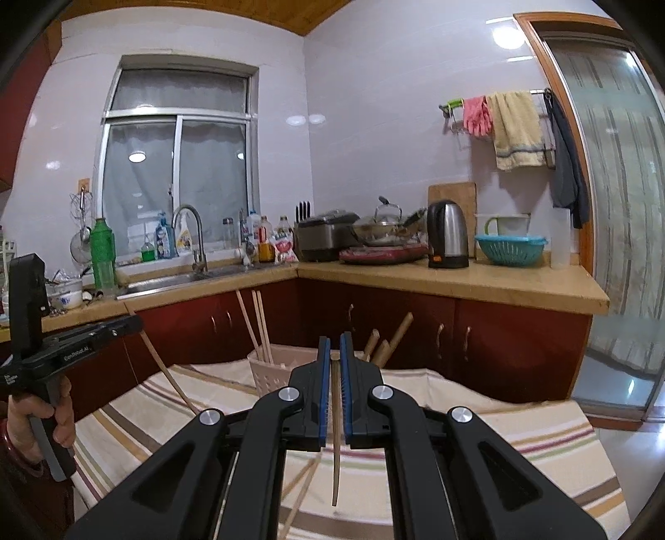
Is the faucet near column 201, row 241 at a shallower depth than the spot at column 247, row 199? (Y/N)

Y.

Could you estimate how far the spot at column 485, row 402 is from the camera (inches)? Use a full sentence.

The camera sees the spot at column 485, row 402 at a depth of 16.7 inches.

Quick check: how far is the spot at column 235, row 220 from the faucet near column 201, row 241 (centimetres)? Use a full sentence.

Taking depth into account, the spot at column 235, row 220 and the faucet near column 201, row 241 are 34.3 centimetres apart.

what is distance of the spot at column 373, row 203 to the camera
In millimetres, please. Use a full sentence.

The spot at column 373, row 203 is at a depth of 1442 millimetres.

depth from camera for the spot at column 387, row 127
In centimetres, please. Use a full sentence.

Measured from the camera, the spot at column 387, row 127 is 124.6 centimetres away.

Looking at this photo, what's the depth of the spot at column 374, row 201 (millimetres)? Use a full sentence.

The spot at column 374, row 201 has a depth from the camera of 1429 millimetres.

